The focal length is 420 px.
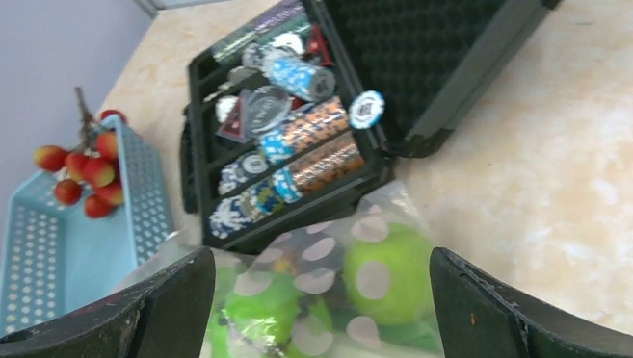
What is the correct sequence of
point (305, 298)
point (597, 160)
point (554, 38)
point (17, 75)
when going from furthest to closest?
point (17, 75) > point (554, 38) > point (597, 160) > point (305, 298)

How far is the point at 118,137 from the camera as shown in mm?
553

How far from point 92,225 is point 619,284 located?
2.128 ft

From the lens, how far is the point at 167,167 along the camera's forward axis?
61.6 cm

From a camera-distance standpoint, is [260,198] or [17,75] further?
[17,75]

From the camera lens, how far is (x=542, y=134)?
1.240 ft

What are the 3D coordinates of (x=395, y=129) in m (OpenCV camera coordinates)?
(0.075, -0.047, 0.394)

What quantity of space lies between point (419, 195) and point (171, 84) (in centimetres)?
50.1

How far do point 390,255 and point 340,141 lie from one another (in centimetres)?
13.9

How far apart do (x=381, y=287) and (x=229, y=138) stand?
29.7 cm

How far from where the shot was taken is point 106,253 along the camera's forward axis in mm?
581

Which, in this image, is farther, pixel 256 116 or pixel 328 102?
pixel 256 116

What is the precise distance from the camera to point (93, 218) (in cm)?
60.3

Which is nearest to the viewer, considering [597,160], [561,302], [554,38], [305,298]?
[305,298]

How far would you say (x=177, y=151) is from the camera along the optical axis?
0.622 m

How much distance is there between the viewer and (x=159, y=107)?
0.703 meters

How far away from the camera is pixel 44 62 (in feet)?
2.555

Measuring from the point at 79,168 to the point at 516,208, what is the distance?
0.541 meters

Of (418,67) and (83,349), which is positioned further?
(418,67)

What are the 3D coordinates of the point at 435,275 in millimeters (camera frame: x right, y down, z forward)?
(40, 33, 137)

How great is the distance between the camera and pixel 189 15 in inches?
31.83

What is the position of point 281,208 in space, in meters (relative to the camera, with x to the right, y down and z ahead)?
(-0.033, 0.029, 0.409)

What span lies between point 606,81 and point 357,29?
25.6 cm
